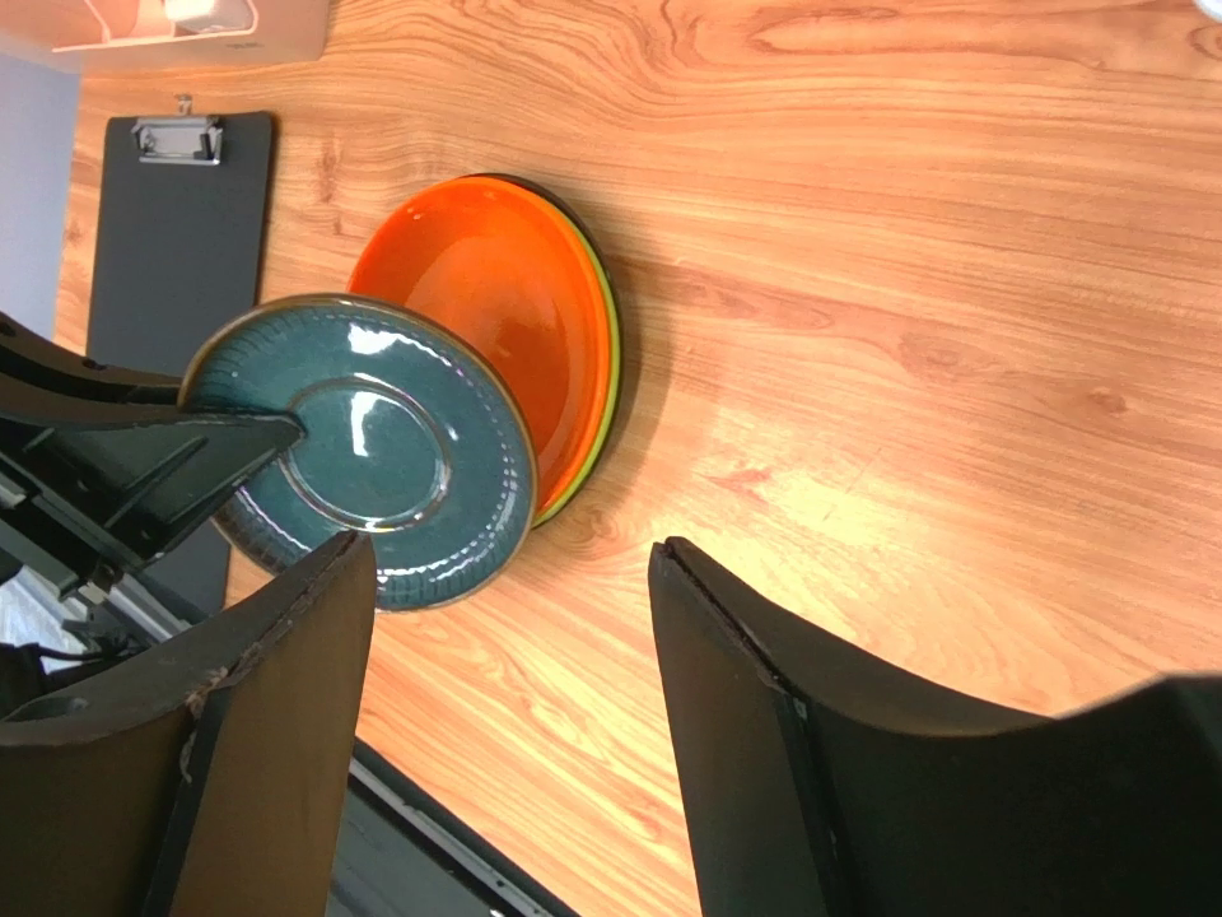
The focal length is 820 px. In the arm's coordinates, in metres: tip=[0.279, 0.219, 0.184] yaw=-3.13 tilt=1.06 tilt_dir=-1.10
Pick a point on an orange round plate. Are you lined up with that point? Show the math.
Orange round plate: pixel (476, 259)
Where the gripper would land if lowered vertically: (818, 510)
Gap right in the image ≈ -0.140 m
Gap up in the image ≈ 0.107 m
Image right, in the arm's axes = (cos(yaw), sin(yaw)) = (cos(-3.13), sin(-3.13)) = (-1.000, -0.012)
Image up, in the arm's axes = (-sin(yaw), cos(yaw)) = (0.012, -1.000)
Move = gap right · image right + gap up · image up = -0.140 · (-1.000, -0.012) + 0.107 · (0.012, -1.000) = (0.141, -0.105) m
New position = tip + move = (0.279, 0.219) + (0.141, -0.105) = (0.420, 0.114) m
Length of the move = √(0.141² + (-0.105)²) = 0.176 m
Lined up (within 0.02 m)? 0.176 ≥ 0.02, so no
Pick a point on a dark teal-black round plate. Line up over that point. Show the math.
Dark teal-black round plate: pixel (409, 469)
Where the gripper would land if lowered vertically: (818, 510)
Gap right in the image ≈ -0.132 m
Gap up in the image ≈ 0.016 m
Image right, in the arm's axes = (cos(yaw), sin(yaw)) = (cos(-3.13), sin(-3.13)) = (-1.000, -0.012)
Image up, in the arm's axes = (-sin(yaw), cos(yaw)) = (0.012, -1.000)
Move = gap right · image right + gap up · image up = -0.132 · (-1.000, -0.012) + 0.016 · (0.012, -1.000) = (0.132, -0.014) m
New position = tip + move = (0.279, 0.219) + (0.132, -0.014) = (0.411, 0.205) m
Length of the move = √(0.132² + (-0.014)²) = 0.133 m
Lined up to begin with (within 0.02 m)? 0.133 ≥ 0.02, so no
